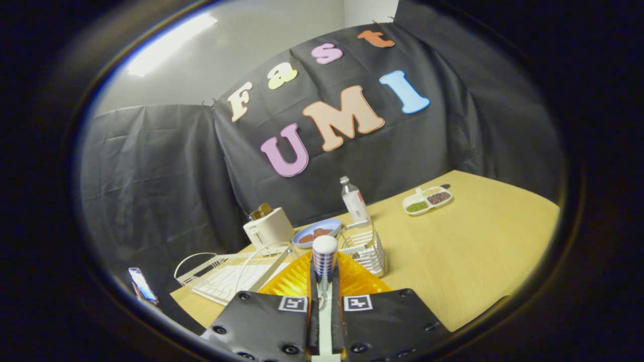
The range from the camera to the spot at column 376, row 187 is 33.6 inches.
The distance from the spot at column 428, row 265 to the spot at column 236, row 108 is 58.1 inches.
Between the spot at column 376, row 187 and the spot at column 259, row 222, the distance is 24.0 inches.
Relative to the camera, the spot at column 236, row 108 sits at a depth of 39.7 inches.
